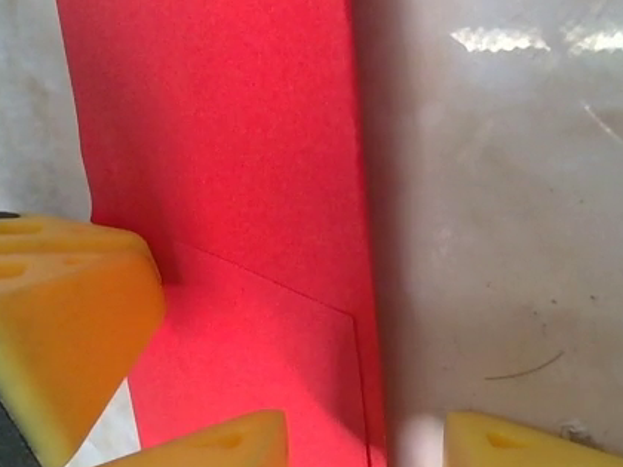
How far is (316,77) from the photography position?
0.286 feet

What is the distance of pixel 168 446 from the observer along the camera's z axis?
79 mm

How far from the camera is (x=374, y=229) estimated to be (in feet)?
0.296

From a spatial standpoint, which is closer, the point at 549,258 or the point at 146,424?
the point at 549,258

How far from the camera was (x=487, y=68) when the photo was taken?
0.230ft

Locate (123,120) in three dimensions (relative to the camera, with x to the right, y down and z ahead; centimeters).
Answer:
(-4.0, -2.4, 12.8)

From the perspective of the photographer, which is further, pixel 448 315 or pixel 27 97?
pixel 27 97

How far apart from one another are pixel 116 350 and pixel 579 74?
0.093m

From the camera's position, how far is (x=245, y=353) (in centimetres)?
12.2

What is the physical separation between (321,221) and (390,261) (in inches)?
0.53

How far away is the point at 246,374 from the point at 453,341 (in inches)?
2.06

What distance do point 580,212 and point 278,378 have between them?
7.0 cm

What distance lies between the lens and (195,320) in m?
0.131

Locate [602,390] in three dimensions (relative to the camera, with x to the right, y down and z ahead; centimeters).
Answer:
(3.7, 2.0, 7.2)

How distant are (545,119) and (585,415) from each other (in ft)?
0.129

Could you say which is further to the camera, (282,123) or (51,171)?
(51,171)

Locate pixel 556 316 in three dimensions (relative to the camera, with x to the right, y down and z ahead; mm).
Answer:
(32, 11, 73)

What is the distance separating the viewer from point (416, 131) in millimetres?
80

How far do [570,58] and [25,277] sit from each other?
9.1cm

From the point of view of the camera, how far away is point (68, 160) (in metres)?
0.153

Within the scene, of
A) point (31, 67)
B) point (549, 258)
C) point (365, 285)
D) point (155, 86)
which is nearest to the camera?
point (549, 258)

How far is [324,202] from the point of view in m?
0.094

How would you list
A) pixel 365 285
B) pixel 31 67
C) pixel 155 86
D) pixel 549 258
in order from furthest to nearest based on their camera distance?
pixel 31 67, pixel 155 86, pixel 365 285, pixel 549 258
